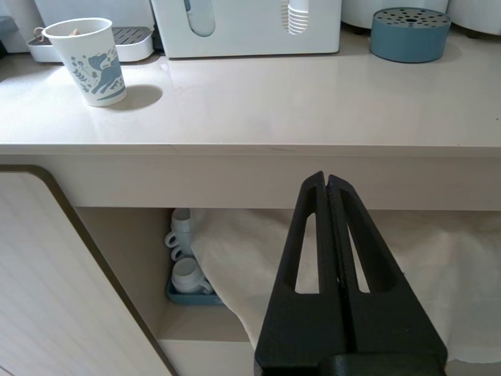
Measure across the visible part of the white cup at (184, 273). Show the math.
Real size ≈ 7.8 cm
Opposite edges: (177, 261), (196, 292)
Apparent size = √((196 − 177)² + (292 − 261)²) = 36 px
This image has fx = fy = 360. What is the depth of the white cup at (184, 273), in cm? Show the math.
Distance from the camera = focal length × real size ÷ apparent size = 360 × 7.8 ÷ 36 = 78.0 cm
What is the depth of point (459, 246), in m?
0.651
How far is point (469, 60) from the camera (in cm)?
54.4
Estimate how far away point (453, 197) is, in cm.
43.0
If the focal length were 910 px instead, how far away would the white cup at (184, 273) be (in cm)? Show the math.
Distance from the camera = focal length × real size ÷ apparent size = 910 × 7.8 ÷ 36 = 197.2 cm
